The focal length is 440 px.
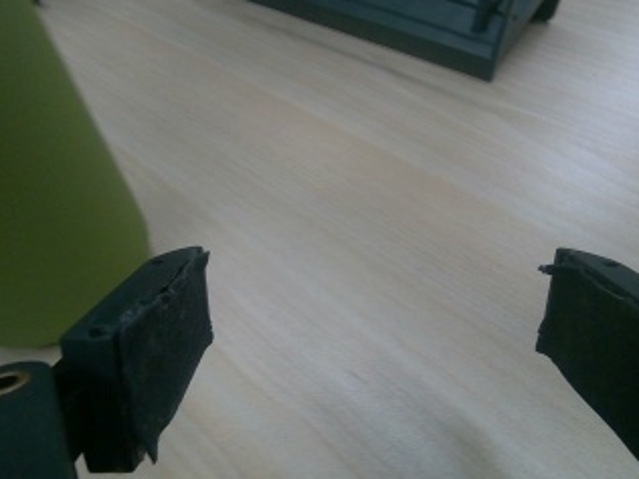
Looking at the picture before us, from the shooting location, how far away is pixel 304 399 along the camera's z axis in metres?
0.14

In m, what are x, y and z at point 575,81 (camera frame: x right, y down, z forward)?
(0.145, -0.089, 0.242)

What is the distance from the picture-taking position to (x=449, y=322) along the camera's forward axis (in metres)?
0.15

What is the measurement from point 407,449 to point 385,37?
23.6 cm

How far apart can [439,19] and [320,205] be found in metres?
0.15

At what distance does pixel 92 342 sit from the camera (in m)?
0.06

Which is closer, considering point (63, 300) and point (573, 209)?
point (63, 300)

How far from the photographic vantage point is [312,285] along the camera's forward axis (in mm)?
164

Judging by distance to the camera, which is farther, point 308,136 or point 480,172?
point 308,136

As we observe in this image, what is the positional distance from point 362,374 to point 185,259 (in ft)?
0.25

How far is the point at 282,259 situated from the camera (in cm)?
17.2

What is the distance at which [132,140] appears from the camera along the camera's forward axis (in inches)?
8.91

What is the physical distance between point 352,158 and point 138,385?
0.16 meters

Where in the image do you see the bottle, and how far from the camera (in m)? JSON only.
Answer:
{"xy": [3, 168], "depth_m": 0.108}

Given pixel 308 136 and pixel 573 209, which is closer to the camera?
pixel 573 209

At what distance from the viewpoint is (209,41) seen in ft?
0.95

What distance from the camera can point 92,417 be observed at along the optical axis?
6.7cm

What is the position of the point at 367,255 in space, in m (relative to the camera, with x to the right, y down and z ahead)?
(0.019, 0.006, 0.172)
